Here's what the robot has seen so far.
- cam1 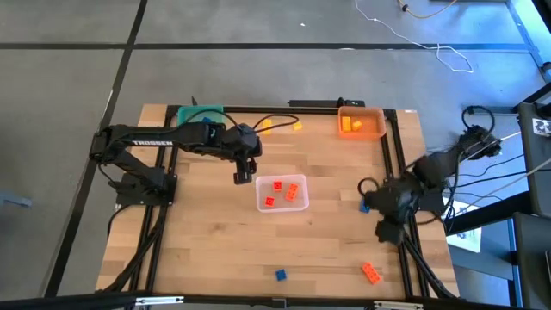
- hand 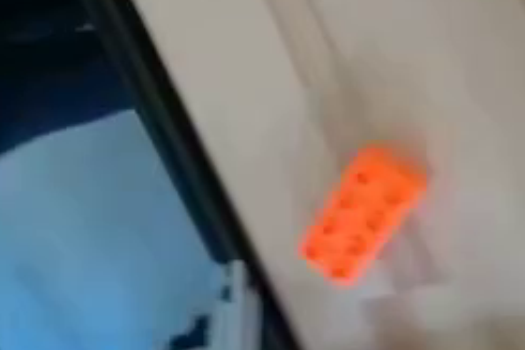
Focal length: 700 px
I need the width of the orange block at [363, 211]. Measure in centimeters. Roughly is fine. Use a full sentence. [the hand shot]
The true width of the orange block at [363, 211] is 4cm.
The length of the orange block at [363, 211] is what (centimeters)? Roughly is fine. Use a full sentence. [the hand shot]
The maximum extent of the orange block at [363, 211] is roughly 7cm.
